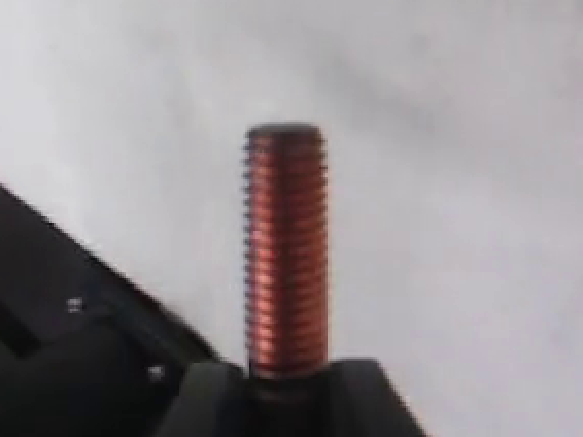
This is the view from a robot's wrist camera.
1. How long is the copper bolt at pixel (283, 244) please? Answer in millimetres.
Looks like 27 millimetres.
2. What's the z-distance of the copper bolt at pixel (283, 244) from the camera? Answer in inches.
Depth: 4.2 inches.
